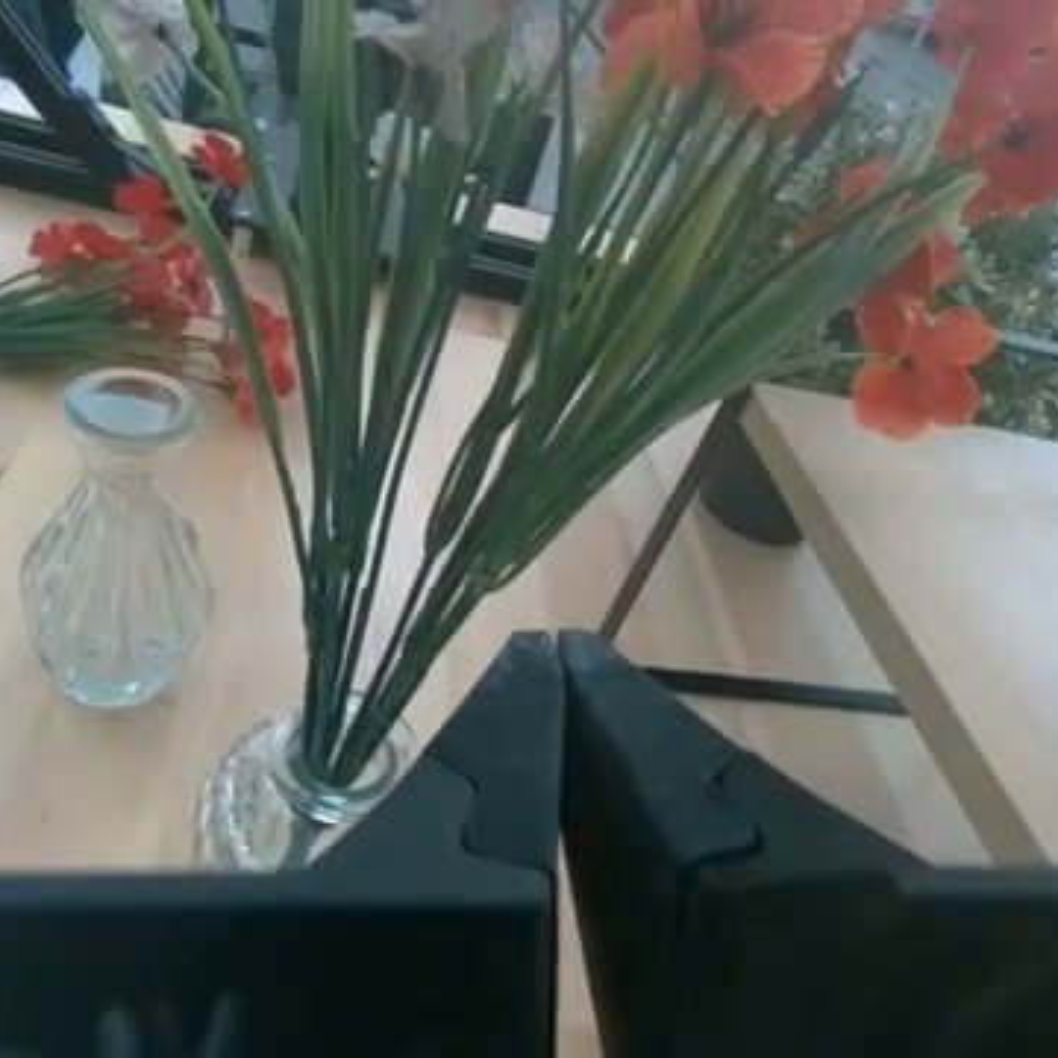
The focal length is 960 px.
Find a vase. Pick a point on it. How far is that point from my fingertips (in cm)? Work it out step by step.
Where the fingertips would meet: at (555, 687), depth ≈ 10.9 cm
Vase: at (116, 583), depth ≈ 30.9 cm
Forward = object depth - fingertip depth = 30.9 - 10.9 = 20.0 cm
Right of the fingertips ≈ -12.3 cm
Down from the fingertips ≈ 0.0 cm
Distance = √(forward² + right² + down²) = √(20.0² + (-12.3)² + 0.0²) = 23.5 cm
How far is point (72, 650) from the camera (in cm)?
31.7
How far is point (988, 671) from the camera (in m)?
0.223
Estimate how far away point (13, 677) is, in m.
0.322
